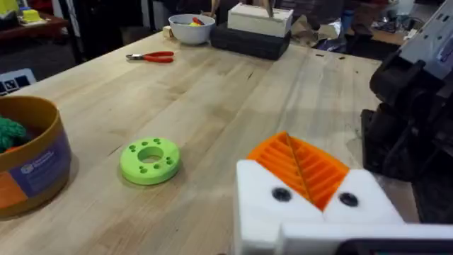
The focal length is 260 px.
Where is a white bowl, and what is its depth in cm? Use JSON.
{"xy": [191, 35], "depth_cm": 81.3}
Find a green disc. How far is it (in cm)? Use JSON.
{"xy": [145, 172], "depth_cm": 36.7}
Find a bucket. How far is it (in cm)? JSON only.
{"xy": [35, 165], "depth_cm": 29.0}
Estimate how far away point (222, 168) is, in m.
0.402
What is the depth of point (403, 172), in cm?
40.3
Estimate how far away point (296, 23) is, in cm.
154.6
